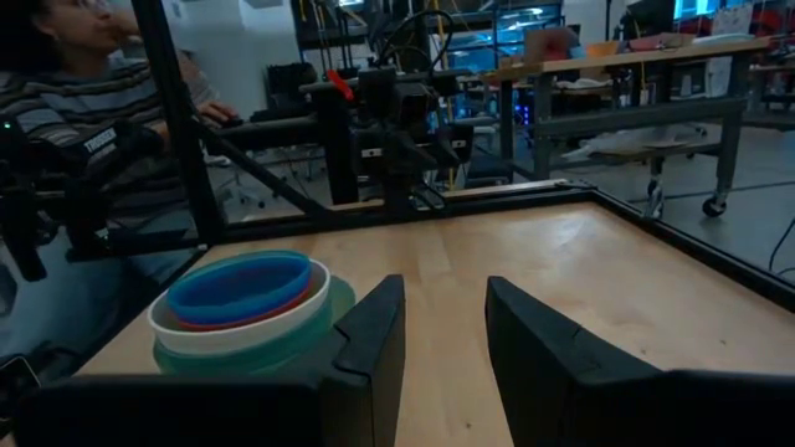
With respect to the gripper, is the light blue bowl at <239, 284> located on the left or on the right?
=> Left.
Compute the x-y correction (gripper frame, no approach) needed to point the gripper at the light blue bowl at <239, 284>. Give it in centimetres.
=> 16.0 centimetres left, 12.9 centimetres down.
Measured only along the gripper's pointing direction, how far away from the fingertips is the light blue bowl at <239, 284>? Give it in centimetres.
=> 23.6 centimetres.
